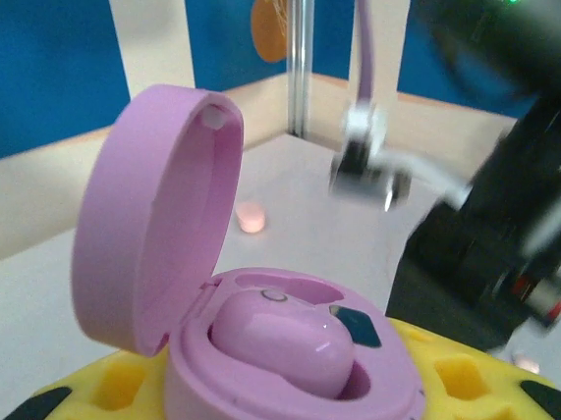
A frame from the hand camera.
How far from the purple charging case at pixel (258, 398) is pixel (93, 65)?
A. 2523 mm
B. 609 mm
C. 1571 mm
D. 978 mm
B
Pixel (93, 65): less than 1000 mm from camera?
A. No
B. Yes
B
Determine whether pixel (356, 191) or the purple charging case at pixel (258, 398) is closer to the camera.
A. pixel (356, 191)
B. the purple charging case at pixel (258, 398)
B
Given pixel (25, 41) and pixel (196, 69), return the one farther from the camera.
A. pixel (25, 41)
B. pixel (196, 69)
B
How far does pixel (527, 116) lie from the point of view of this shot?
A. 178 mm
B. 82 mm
A
